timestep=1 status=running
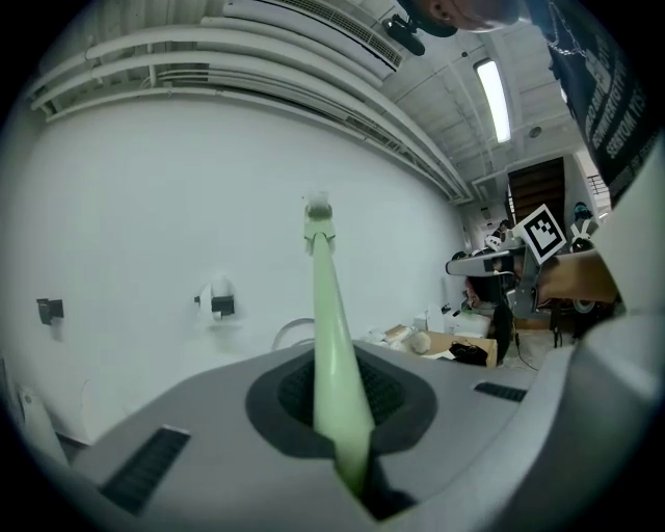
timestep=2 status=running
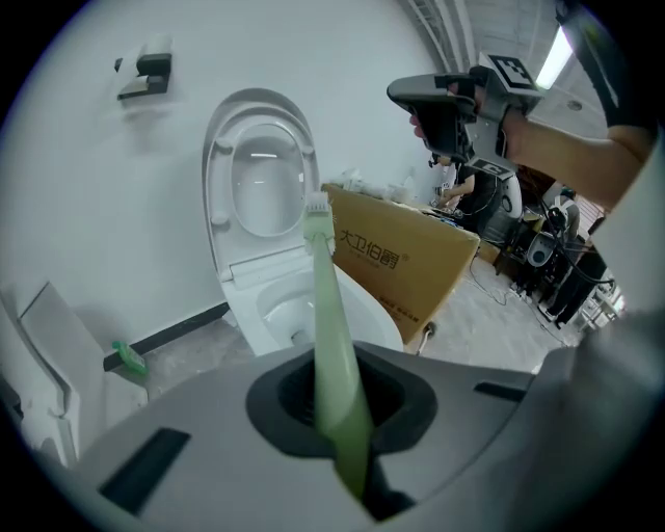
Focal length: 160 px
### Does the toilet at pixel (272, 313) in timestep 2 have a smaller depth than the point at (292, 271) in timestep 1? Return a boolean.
True

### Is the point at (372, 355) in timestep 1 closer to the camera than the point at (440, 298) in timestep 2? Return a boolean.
True

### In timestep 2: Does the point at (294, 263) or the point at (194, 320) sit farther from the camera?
The point at (194, 320).

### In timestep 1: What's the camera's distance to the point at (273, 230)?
Approx. 33.1in.

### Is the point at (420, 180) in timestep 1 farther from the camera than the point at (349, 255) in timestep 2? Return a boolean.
True

